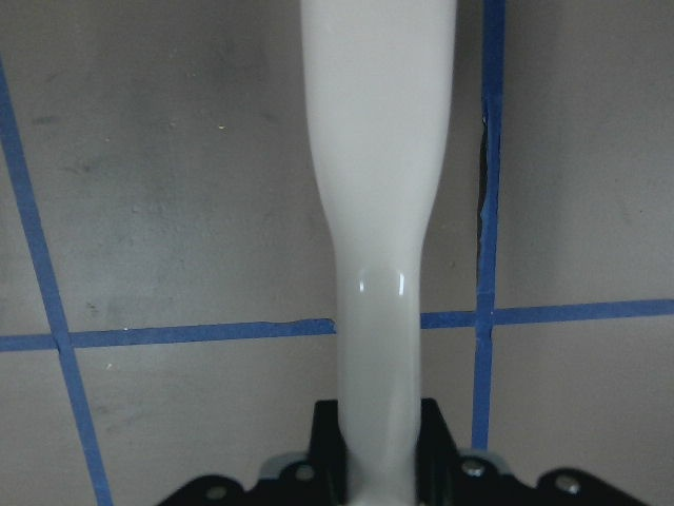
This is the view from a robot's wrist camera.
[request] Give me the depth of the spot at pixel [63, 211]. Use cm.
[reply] 25.2
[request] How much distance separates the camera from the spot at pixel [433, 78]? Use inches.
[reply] 5.1
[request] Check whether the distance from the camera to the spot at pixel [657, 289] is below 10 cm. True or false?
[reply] false
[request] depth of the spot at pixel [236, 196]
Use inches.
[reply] 9.8
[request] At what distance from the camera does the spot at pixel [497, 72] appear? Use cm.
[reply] 23.1
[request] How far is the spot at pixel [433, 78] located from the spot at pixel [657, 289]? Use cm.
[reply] 21.4
